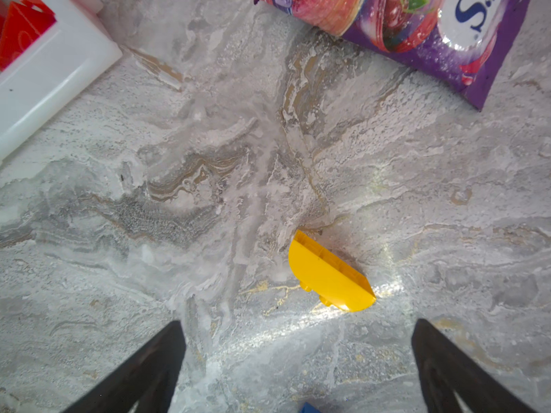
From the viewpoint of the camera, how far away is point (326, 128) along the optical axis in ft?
0.551

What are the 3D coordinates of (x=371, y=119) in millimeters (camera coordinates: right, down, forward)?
(70, -59, 161)

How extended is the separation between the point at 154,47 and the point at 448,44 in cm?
20.5

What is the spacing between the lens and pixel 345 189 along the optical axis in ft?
0.556

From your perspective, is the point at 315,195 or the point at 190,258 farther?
the point at 190,258

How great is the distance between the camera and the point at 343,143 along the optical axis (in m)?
0.167

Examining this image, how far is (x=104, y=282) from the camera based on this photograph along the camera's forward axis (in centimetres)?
21.5

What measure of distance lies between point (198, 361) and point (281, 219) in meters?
0.136

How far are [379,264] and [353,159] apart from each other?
0.252 feet

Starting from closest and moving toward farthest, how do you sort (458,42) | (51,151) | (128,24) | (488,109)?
1. (458,42)
2. (488,109)
3. (128,24)
4. (51,151)

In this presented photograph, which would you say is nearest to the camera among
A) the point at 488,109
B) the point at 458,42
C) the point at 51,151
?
the point at 458,42

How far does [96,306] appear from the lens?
8.60 inches

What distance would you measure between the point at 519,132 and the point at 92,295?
13.96 inches

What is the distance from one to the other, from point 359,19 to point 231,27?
0.093 meters

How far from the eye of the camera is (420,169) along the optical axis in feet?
0.520

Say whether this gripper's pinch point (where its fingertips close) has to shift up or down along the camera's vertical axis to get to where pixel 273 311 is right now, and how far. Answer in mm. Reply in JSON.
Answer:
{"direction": "down", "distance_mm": 31}

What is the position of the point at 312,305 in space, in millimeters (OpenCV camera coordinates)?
(30, 73, 183)

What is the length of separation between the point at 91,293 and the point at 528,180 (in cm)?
35.4

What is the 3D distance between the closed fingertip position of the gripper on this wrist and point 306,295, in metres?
0.092

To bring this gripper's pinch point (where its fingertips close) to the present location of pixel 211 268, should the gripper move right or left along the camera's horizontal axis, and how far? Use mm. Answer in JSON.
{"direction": "left", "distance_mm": 59}

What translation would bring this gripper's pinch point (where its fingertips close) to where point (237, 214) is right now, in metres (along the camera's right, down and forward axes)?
(-0.037, -0.043, 0.092)

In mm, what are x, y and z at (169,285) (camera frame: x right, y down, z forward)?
(-87, 61, 204)

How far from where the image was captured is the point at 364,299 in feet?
0.471

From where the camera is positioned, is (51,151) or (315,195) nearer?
(315,195)

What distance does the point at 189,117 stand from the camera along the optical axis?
18.6 cm

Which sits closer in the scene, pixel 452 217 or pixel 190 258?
pixel 452 217

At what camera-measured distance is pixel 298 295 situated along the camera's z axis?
0.606 ft
